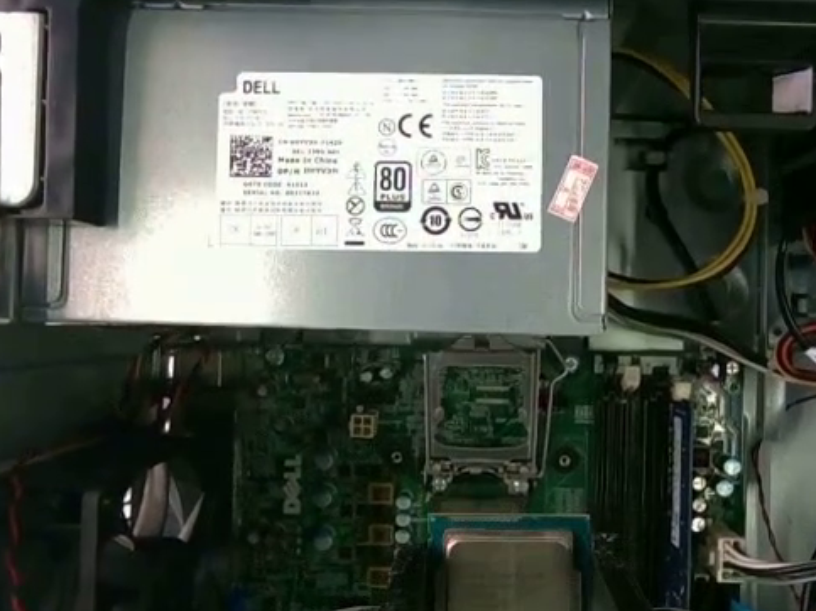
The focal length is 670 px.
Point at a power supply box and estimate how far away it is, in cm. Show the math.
Location: (355, 149)
Endpoints: (120, 155), (604, 167)
Size in the image = sqrt((604 - 120)^2 + (167 - 155)^2) = 484 px
Actual size ≈ 11.6 cm
Distance from the camera = focal length * actual size / size in the image = 670 * 11.6 / 484 = 16.1 cm
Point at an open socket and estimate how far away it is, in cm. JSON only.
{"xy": [484, 410], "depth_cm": 30.0}
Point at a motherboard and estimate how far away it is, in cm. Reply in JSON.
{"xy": [321, 471], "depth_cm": 29.8}
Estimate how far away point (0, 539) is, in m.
0.151
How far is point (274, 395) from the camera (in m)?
0.300
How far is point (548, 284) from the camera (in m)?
0.159
